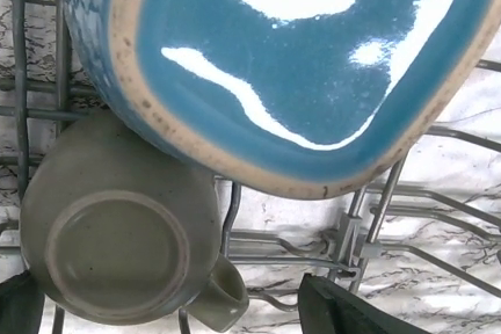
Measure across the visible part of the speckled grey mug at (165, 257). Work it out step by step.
Actual span ≈ 8.1 cm
Edge pixels: (34, 177), (246, 306)
Span in pixels = √((246 - 34)² + (306 - 177)²) = 248 px
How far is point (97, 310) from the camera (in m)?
0.126
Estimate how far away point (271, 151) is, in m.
0.065
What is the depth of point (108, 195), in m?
0.116
